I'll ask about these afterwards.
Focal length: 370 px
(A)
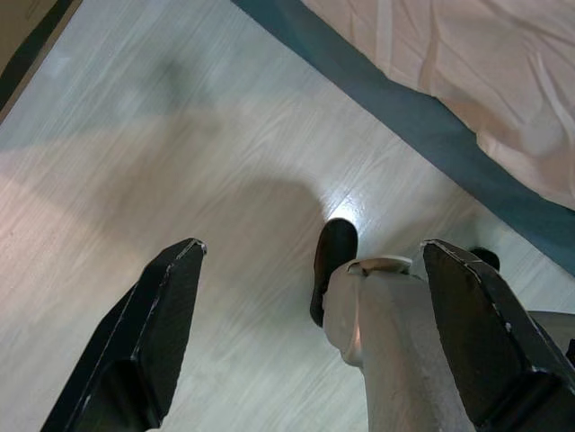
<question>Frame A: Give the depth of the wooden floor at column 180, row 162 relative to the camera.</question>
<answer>61.0 centimetres</answer>
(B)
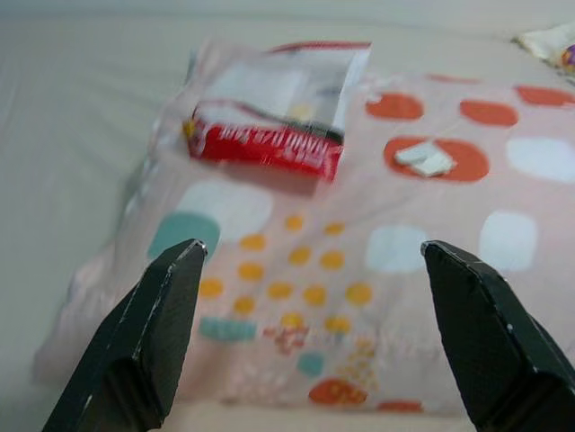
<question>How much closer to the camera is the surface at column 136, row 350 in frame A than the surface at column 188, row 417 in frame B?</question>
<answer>21.9 centimetres</answer>
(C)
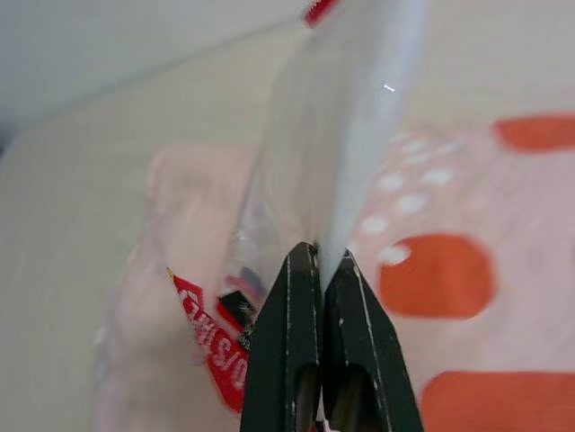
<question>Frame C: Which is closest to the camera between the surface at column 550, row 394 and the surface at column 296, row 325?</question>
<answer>the surface at column 296, row 325</answer>
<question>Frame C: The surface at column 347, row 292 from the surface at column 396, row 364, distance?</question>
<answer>1.7 centimetres</answer>
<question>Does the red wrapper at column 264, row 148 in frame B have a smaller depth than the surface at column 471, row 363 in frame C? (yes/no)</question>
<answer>no</answer>
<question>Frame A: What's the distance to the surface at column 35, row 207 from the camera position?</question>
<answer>61.3 centimetres</answer>
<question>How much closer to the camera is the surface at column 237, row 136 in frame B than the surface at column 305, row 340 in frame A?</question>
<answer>37.4 centimetres</answer>
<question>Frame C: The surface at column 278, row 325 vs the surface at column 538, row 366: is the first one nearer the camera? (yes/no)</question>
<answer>yes</answer>
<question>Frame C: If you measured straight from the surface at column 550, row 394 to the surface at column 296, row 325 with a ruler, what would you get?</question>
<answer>11.9 centimetres</answer>
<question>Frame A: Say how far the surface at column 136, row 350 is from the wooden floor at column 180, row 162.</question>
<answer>57.4 centimetres</answer>
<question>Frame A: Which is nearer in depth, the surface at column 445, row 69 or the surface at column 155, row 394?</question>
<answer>the surface at column 155, row 394</answer>
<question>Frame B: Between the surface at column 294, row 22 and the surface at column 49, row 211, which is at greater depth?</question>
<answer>the surface at column 294, row 22</answer>
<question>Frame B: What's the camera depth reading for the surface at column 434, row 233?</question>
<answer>24.7 centimetres</answer>
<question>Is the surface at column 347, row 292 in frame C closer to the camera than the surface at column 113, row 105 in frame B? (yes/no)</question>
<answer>yes</answer>
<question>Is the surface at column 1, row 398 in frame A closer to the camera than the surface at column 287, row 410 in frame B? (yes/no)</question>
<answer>no</answer>
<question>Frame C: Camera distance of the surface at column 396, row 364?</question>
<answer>6.5 centimetres</answer>
